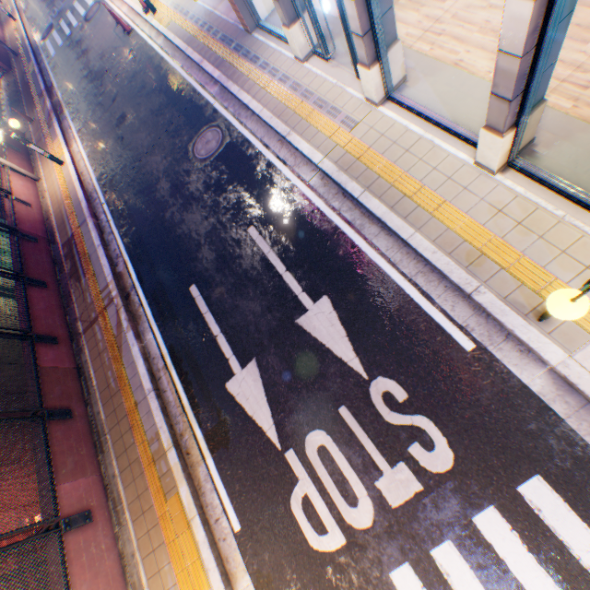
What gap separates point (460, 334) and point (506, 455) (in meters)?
1.73

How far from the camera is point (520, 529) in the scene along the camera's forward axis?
3.80 metres

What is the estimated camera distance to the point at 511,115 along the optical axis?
3.92 m

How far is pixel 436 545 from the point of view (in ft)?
13.5

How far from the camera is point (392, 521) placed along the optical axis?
14.5 feet

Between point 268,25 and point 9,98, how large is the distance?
1948 cm

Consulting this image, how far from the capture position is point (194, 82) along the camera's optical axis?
1012 cm

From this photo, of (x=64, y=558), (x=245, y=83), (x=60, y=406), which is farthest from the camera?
(x=245, y=83)

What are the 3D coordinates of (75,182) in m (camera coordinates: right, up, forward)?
(-8.62, 4.43, 11.57)

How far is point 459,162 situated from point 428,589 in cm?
655

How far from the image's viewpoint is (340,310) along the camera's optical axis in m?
5.64

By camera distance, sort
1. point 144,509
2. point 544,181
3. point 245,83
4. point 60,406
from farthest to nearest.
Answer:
point 245,83 > point 60,406 > point 144,509 > point 544,181

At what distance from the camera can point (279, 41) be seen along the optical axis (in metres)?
8.33

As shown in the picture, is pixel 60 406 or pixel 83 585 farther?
pixel 60 406

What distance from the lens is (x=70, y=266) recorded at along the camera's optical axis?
10.0 meters

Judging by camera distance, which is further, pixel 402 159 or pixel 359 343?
pixel 402 159

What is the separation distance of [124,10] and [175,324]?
17516 mm

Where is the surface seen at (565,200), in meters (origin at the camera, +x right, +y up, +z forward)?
(4.00, 1.40, 4.36)

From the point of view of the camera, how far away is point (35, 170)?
44.5 feet

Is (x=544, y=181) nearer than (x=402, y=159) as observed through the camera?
Yes

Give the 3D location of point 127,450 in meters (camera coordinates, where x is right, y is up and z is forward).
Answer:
(-3.82, -3.55, 6.74)

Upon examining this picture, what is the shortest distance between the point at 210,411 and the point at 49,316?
6.23 m

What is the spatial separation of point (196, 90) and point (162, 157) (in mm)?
2555
